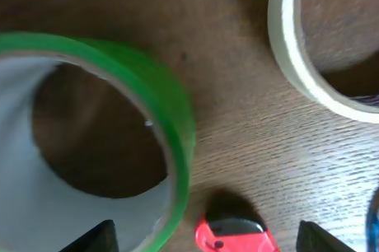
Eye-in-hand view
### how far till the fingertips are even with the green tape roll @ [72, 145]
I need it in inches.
2.0 in

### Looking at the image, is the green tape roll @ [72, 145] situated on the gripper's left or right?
left

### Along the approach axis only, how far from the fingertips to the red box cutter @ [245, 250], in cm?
3.1 cm

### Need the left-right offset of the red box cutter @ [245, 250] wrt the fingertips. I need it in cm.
right 1.9 cm

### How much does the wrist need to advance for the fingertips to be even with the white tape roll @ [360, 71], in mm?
55 mm

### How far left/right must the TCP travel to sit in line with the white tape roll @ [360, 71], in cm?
right 7.1 cm

